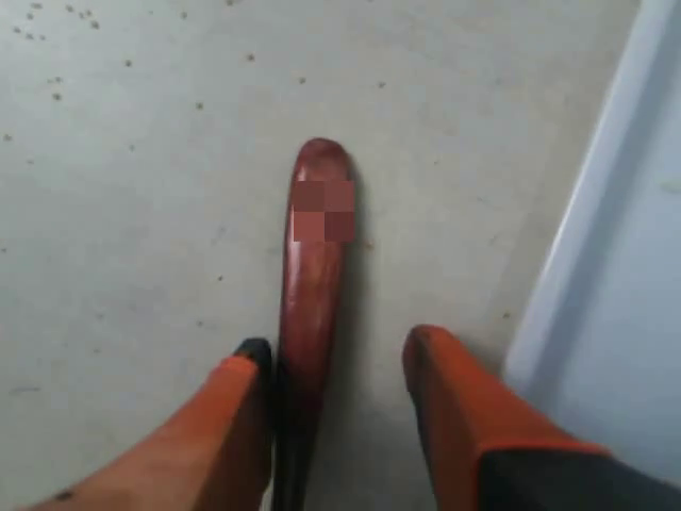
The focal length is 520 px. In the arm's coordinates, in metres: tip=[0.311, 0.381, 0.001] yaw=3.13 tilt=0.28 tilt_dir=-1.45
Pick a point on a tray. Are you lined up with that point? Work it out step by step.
Tray: pixel (601, 240)
Where the gripper would land: (346, 372)
Gap right in the image ≈ 0.057 m
Gap up in the image ≈ 0.034 m
Image right, in the arm's axes = (cos(yaw), sin(yaw)) = (cos(3.13), sin(3.13)) = (-1.000, 0.012)
Image up, in the arm's axes = (-sin(yaw), cos(yaw)) = (-0.012, -1.000)
Move = gap right × image right + gap up × image up = 0.057 × (-1.000, 0.012) + 0.034 × (-0.012, -1.000) = (-0.057, -0.033) m
New position = tip + move = (0.311, 0.381) + (-0.057, -0.033) = (0.254, 0.348) m
Distance to move = √((-0.057)² + (-0.033)²) = 0.066 m
Lined up (within 0.02 m)? 0.066 ≥ 0.02, so no
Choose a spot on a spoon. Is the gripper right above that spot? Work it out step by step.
Spoon: pixel (316, 272)
Where the gripper would land: (346, 372)
Gap right in the image ≈ -0.007 m
Gap up in the image ≈ 0.026 m
Image right, in the arm's axes = (cos(yaw), sin(yaw)) = (cos(3.13), sin(3.13)) = (-1.000, 0.012)
Image up, in the arm's axes = (-sin(yaw), cos(yaw)) = (-0.012, -1.000)
Move = gap right × image right + gap up × image up = -0.007 × (-1.000, 0.012) + 0.026 × (-0.012, -1.000) = (0.007, -0.026) m
New position = tip + move = (0.311, 0.381) + (0.007, -0.026) = (0.318, 0.355) m
Distance to move = √(0.007² + (-0.026)²) = 0.027 m
Lined up (within 0.02 m)? 0.027 ≥ 0.02, so no
